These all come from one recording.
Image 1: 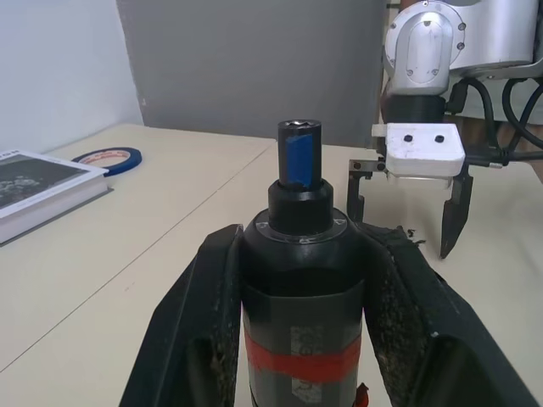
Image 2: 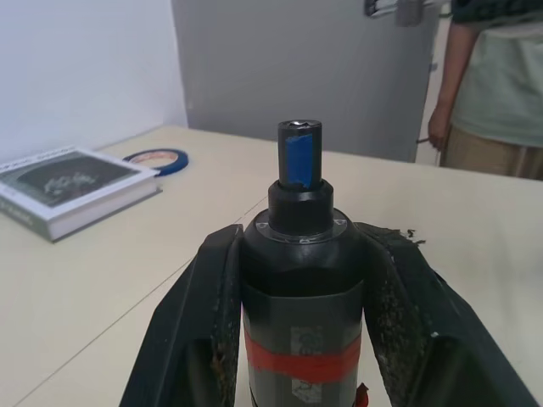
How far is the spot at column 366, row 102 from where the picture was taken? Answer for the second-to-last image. ~680 millimetres
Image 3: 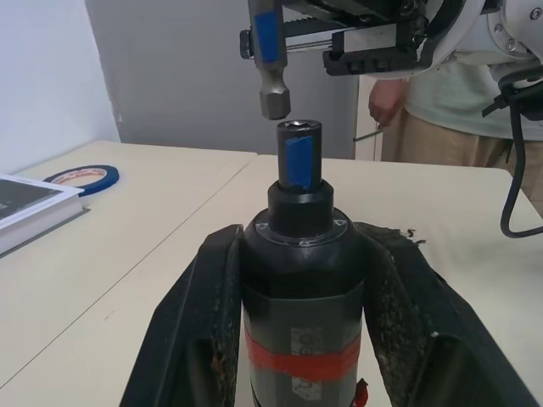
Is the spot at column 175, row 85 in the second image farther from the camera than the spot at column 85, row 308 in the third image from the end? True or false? true
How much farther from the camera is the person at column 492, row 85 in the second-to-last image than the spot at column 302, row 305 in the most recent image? 803 millimetres
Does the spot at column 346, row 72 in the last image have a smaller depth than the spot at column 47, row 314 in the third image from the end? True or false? true
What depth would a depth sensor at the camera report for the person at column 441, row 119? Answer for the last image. ~797 millimetres
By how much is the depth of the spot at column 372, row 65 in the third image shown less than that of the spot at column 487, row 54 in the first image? 113 millimetres
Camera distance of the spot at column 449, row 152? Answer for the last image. ~816 millimetres
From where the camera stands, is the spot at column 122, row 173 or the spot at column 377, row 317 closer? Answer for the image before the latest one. the spot at column 377, row 317
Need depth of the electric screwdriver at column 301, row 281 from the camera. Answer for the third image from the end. ~77 millimetres
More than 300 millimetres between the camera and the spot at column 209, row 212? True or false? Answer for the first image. true
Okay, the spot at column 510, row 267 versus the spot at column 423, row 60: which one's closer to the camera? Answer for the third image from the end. the spot at column 423, row 60
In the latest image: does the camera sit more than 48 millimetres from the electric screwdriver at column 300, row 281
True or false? true
